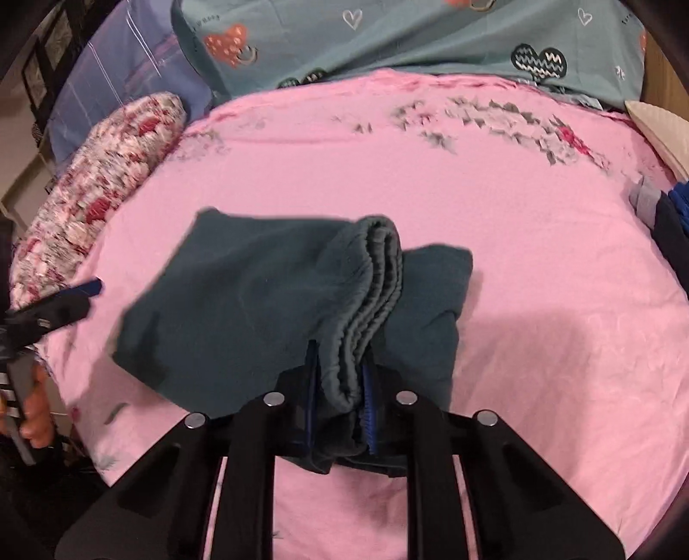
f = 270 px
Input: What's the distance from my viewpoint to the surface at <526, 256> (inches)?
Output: 6.4 inches
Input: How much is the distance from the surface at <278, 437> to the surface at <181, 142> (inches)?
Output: 30.9 inches
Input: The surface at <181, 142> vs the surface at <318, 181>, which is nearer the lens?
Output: the surface at <318, 181>
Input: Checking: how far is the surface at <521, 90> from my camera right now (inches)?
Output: 12.8 inches
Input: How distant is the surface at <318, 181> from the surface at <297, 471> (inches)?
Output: 10.4 inches
